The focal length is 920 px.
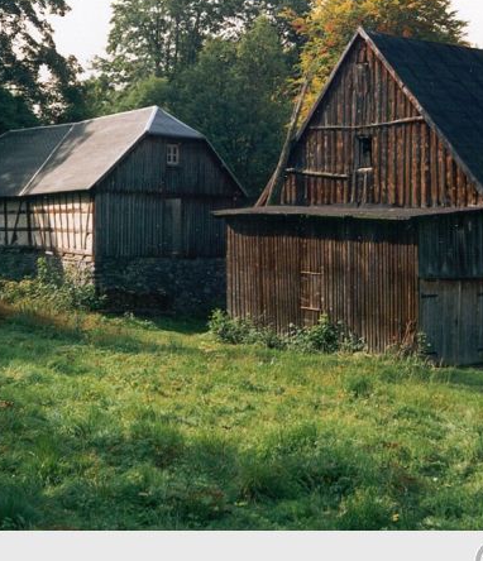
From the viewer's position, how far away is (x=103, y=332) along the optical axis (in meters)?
21.2

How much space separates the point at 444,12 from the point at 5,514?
34.2 meters

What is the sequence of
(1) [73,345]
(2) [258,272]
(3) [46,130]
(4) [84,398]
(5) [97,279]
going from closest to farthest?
1. (4) [84,398]
2. (1) [73,345]
3. (2) [258,272]
4. (5) [97,279]
5. (3) [46,130]

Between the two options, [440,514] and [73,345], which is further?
[73,345]

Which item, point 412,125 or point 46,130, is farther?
point 46,130

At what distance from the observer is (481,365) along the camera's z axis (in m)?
20.3

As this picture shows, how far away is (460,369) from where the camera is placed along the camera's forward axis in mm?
19416

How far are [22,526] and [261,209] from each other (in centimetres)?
1647

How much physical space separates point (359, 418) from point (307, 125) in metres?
13.7

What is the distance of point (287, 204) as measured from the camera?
2552cm

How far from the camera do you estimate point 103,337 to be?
2042 centimetres

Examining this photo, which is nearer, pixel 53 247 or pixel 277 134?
pixel 53 247

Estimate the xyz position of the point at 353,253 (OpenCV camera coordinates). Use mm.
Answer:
(2537, -618, 20860)

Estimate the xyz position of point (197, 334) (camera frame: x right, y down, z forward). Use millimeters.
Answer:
(-1207, 1483, 25529)

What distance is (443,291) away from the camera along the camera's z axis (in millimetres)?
19726

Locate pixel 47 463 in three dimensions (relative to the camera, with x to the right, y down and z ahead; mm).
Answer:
(-2008, 1887, 9594)

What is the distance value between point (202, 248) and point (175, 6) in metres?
26.2

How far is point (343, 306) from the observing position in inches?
833

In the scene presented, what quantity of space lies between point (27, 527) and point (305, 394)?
6769 millimetres

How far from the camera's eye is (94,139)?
3288cm

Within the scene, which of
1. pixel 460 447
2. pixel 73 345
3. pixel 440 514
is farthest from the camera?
pixel 73 345

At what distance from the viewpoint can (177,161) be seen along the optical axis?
102 feet

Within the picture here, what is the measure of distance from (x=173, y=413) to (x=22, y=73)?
3137cm
